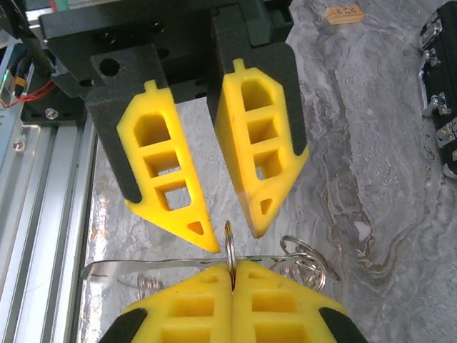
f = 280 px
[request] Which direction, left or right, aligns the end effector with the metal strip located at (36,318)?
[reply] left
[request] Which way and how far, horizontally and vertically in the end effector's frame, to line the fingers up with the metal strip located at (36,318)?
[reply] left 16.9 cm and down 14.6 cm
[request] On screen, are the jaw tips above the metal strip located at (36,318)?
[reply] yes
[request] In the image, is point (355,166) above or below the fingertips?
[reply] above
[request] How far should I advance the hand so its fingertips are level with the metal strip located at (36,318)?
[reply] 9.5 cm
